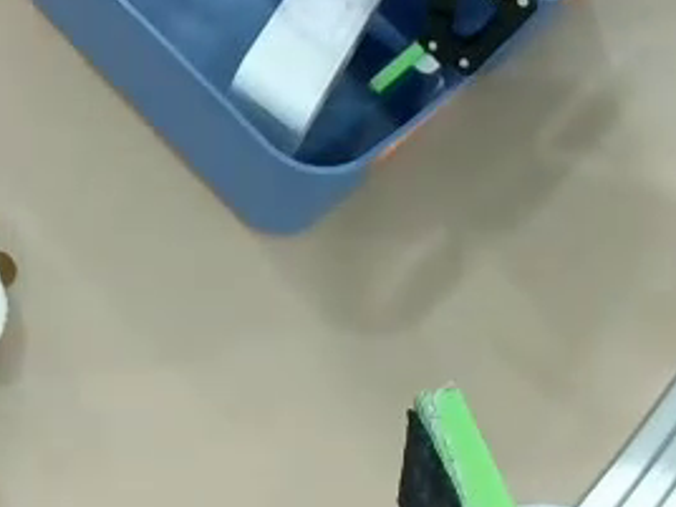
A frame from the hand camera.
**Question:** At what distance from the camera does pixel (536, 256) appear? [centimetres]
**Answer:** 59.2

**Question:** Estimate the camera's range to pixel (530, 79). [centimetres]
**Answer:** 65.2

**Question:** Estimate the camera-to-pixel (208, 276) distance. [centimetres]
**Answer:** 52.0

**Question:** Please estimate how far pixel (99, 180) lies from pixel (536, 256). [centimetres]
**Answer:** 28.2

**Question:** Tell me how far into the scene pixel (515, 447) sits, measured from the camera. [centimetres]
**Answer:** 53.4

